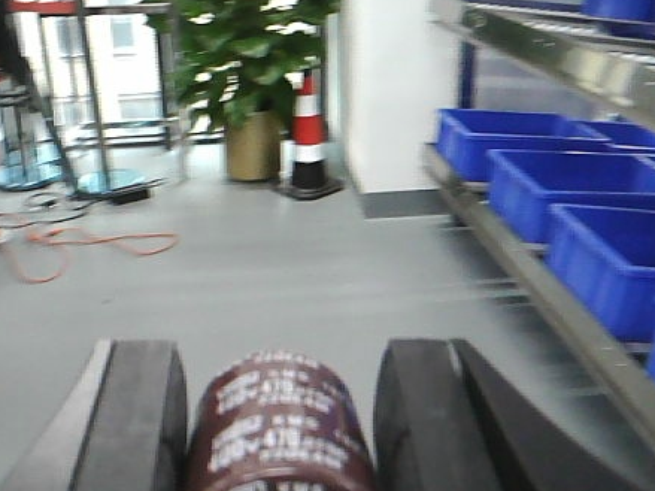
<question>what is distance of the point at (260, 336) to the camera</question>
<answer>213.2 cm</answer>
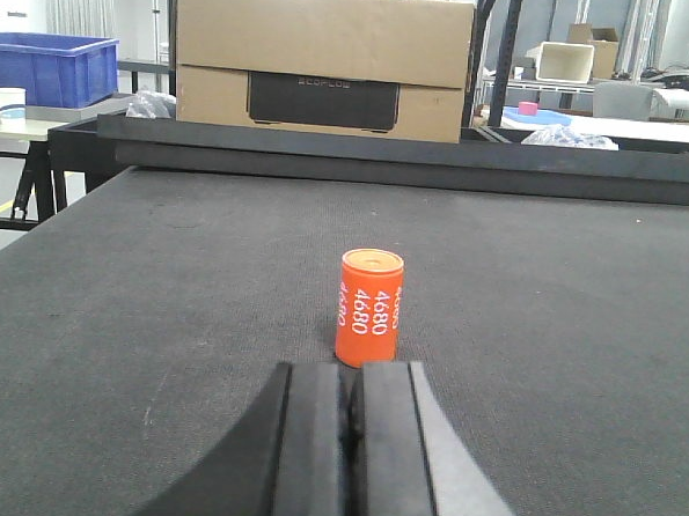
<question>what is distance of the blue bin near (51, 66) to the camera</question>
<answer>140.6 cm</answer>
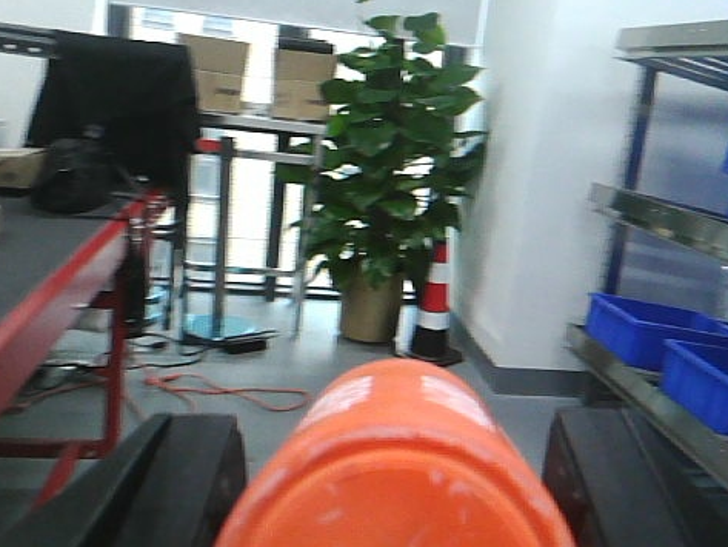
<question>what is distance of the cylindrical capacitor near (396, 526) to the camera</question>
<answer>8.8 cm</answer>
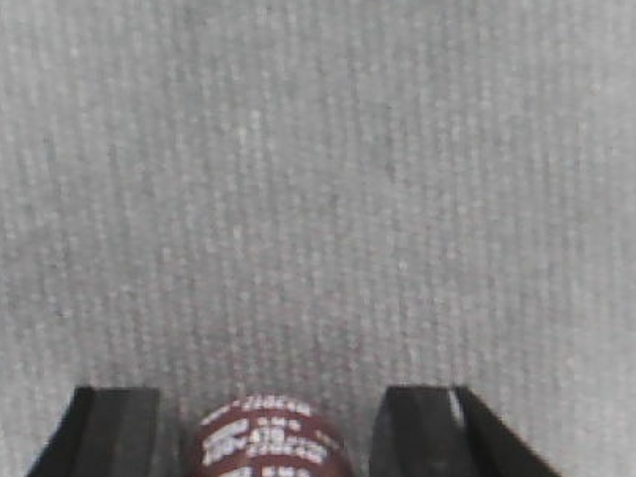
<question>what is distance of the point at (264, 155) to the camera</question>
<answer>11.8 cm</answer>
